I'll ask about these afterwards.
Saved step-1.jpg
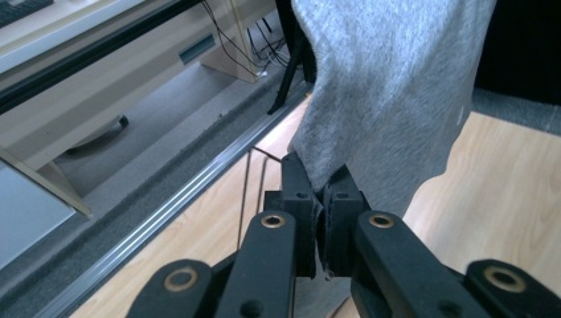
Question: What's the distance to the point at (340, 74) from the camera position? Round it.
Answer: 0.08 m.

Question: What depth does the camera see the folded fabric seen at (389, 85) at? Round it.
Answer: 0.10 m.

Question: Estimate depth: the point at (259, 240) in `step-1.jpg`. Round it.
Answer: 0.06 m.

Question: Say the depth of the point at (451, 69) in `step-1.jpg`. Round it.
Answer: 0.13 m.

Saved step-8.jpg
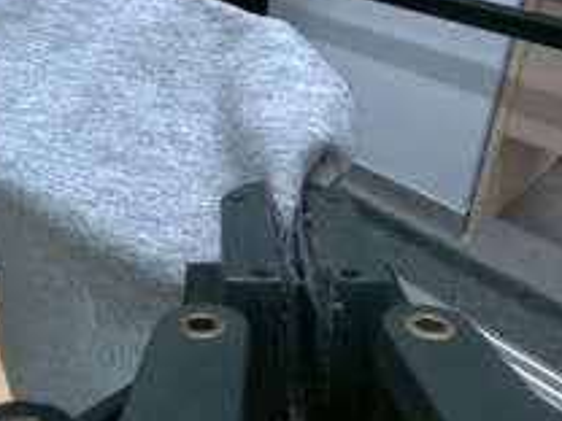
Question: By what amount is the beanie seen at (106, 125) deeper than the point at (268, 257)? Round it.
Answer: 0.05 m.

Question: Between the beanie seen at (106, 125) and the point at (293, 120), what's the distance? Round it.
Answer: 0.04 m.

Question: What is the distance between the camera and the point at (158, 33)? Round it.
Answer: 0.14 m.

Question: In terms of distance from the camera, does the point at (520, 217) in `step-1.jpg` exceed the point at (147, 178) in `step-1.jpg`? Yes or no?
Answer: No.

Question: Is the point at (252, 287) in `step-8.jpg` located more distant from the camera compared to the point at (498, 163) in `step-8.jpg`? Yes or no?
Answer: No.

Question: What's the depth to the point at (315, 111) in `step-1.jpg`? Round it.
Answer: 0.09 m.

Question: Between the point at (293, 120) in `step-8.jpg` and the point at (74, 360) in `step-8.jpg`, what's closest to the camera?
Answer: The point at (293, 120) in `step-8.jpg`.

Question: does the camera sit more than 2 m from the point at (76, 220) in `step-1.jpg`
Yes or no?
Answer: No.

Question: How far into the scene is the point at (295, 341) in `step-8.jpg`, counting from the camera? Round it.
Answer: 0.09 m.

